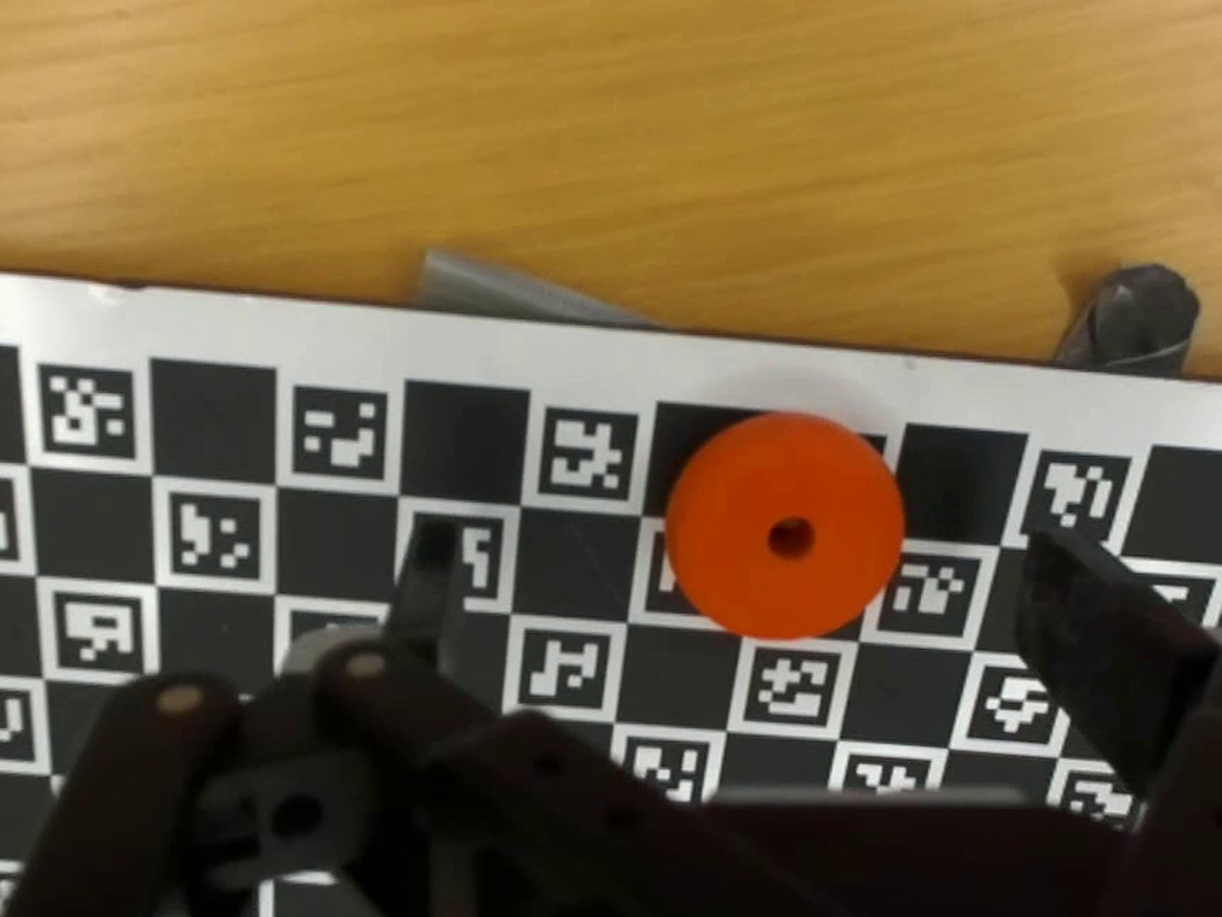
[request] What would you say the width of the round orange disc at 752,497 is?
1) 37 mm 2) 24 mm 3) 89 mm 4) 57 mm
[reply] 1) 37 mm
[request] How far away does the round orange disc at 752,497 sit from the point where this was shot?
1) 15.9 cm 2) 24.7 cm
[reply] 1) 15.9 cm
